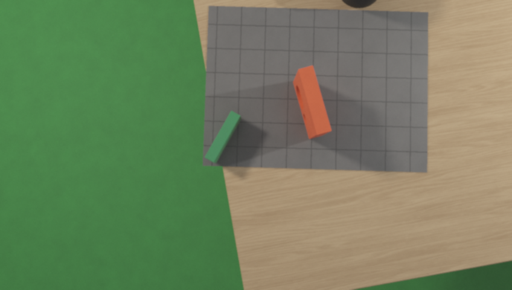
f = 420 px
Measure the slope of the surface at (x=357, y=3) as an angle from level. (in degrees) around 85°
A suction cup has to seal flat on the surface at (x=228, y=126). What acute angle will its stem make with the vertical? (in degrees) around 0°
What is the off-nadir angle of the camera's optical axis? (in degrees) around 3°
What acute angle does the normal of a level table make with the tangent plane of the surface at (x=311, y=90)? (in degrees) around 90°
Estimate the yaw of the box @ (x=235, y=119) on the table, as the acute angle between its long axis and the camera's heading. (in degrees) around 29°
